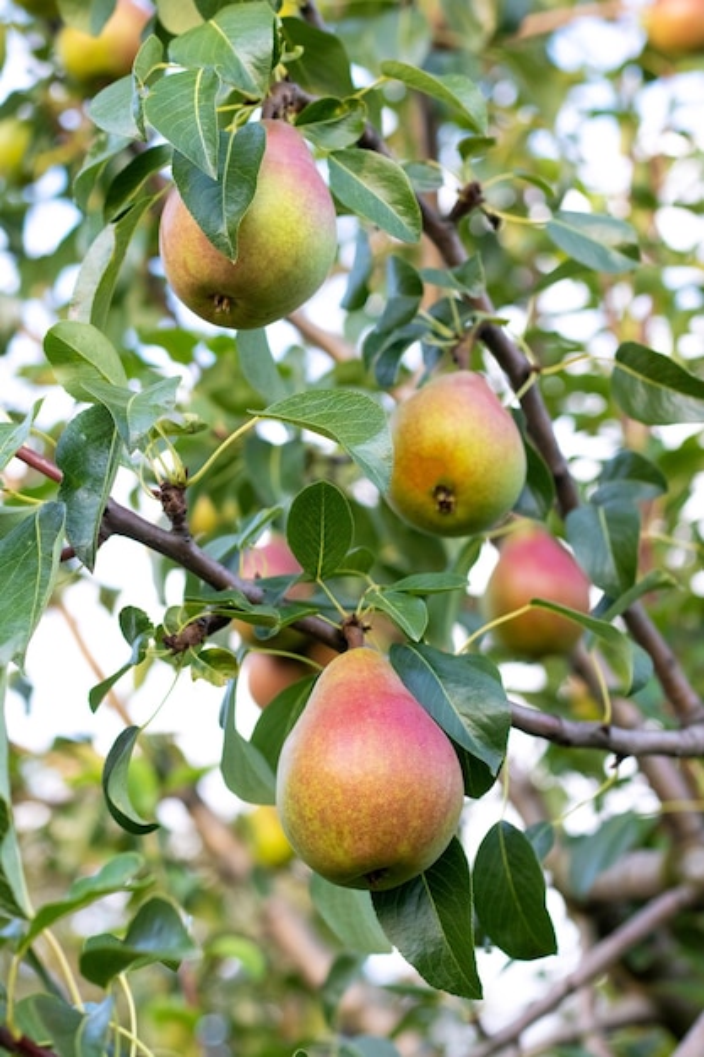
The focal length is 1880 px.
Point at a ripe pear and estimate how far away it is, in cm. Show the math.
Position in the image: (367, 777)
Opposite edges: (353, 649), (380, 890)
Size in the image = √((380 − 353)² + (890 − 649)²) = 243 px
Actual size ≈ 9.3 cm
Distance = focal length × actual size ÷ size in the image = 1880 × 9.3 ÷ 243 = 72.0 cm
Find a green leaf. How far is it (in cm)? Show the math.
Position in the image: (86, 477)
Opposite edges: (86, 568), (92, 407)
Size in the image = √((92 − 86)² + (568 − 407)²) = 161 px
Actual size ≈ 6.1 cm
Distance = focal length × actual size ÷ size in the image = 1880 × 6.1 ÷ 161 = 71.2 cm
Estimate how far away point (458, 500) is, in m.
0.889
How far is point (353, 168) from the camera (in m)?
0.822
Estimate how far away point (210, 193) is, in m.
0.729
